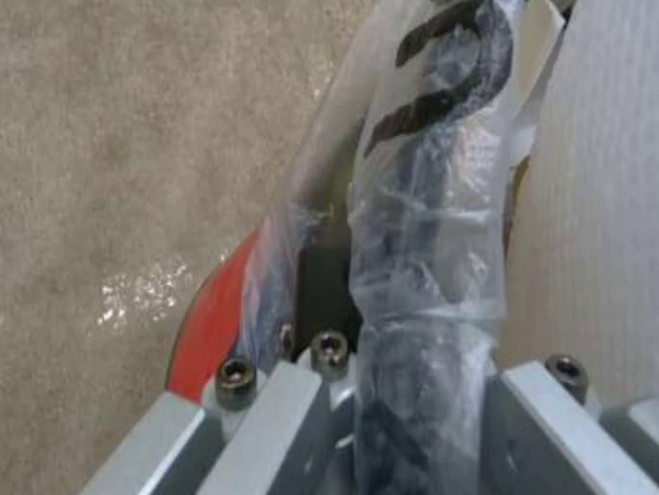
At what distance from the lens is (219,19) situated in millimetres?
523

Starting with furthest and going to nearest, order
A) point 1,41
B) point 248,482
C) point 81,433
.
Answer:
1. point 1,41
2. point 81,433
3. point 248,482

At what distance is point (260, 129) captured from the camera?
495 millimetres

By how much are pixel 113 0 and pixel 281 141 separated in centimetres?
20.8

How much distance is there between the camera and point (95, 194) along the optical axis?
0.414 meters

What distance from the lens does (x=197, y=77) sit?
489 millimetres

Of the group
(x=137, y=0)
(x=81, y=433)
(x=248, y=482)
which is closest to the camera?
(x=248, y=482)

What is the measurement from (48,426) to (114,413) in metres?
0.045

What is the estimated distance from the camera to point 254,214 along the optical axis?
46.1 centimetres

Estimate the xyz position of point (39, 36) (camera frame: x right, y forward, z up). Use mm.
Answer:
(-280, 442, 153)

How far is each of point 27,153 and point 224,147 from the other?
17.4cm

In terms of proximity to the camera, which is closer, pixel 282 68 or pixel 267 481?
pixel 267 481

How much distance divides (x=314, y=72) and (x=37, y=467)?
1.298ft

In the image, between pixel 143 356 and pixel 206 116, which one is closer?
pixel 143 356

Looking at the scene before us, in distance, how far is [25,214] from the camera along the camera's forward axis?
389 millimetres

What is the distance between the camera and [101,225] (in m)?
0.408

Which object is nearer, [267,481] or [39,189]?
[267,481]

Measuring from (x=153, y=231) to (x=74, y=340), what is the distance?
0.095 m

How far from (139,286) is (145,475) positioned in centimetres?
35.9

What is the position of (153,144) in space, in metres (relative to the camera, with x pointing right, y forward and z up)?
(-0.170, 0.448, 0.075)

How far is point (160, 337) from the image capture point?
394 millimetres

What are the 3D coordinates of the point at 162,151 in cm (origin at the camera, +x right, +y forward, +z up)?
(-16.2, 44.9, 7.0)

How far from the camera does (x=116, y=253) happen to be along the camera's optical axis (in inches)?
15.93
